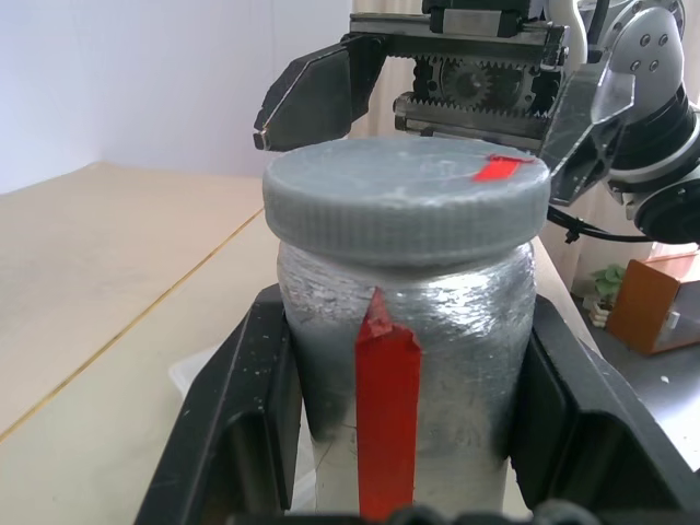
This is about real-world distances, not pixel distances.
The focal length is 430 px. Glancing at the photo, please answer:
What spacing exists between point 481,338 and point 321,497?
50 mm

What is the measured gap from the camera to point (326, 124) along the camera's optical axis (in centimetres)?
14.3

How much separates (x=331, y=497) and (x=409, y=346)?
41 millimetres

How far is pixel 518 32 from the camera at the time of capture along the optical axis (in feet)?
0.420

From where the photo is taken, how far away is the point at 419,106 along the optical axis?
15.8 cm

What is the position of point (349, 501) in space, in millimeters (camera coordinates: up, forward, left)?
(-43, 78, 1)

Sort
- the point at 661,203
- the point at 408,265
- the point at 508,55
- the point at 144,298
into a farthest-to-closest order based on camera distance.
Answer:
the point at 144,298 > the point at 661,203 > the point at 508,55 > the point at 408,265

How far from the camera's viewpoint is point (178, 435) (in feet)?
0.197

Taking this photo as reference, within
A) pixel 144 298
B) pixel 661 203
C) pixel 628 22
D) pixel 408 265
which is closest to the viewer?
pixel 408 265

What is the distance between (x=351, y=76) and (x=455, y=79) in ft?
0.115

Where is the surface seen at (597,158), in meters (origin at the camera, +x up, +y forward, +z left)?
(0.024, 0.096, -0.055)

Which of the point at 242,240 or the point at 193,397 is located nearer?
the point at 193,397

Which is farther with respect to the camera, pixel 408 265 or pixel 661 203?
pixel 661 203

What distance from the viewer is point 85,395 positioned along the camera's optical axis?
277mm

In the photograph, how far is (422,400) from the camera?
65mm

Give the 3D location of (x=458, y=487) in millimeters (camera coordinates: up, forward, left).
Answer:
(-38, 74, -18)

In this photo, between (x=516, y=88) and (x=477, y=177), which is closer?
(x=477, y=177)

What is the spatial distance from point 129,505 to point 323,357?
0.667 feet

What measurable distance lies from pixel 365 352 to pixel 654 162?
0.270 meters

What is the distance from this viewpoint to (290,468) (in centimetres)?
7.2

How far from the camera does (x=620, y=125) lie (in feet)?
0.343

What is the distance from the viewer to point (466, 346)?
0.063 m

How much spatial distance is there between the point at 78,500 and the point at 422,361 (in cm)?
23.3
